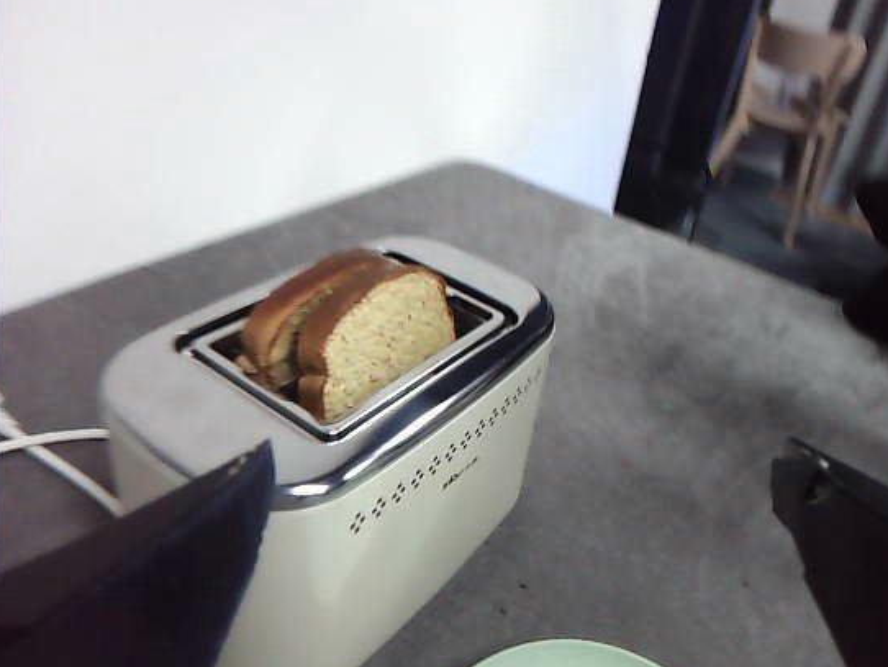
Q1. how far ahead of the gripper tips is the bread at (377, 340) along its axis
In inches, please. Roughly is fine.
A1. 10 inches

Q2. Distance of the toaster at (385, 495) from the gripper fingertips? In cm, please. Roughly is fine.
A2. 25 centimeters

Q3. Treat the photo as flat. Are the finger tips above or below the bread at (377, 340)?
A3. below

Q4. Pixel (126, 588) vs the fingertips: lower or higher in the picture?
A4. lower

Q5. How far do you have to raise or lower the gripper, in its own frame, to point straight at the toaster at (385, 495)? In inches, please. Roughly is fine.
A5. down: 6 inches

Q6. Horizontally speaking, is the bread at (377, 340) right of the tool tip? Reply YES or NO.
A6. NO

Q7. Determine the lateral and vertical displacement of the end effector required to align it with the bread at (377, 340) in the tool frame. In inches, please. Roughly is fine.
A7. left: 3 inches, down: 3 inches

